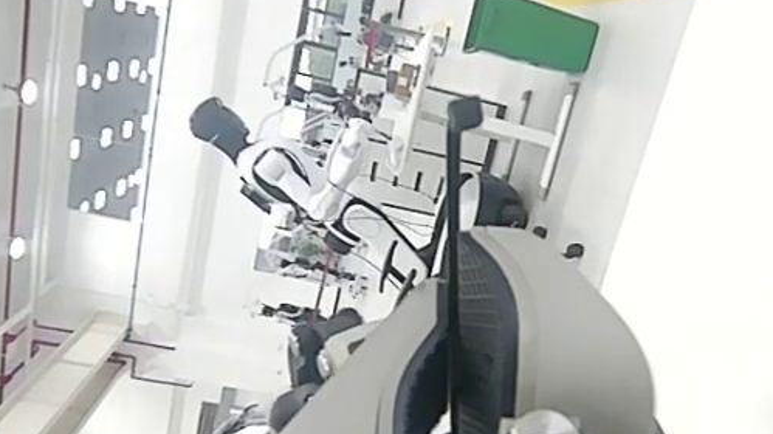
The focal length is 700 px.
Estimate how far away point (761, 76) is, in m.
0.383
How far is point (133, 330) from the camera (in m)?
6.685
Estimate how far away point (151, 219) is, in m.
6.620
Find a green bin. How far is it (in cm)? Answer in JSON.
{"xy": [516, 28], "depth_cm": 254.8}
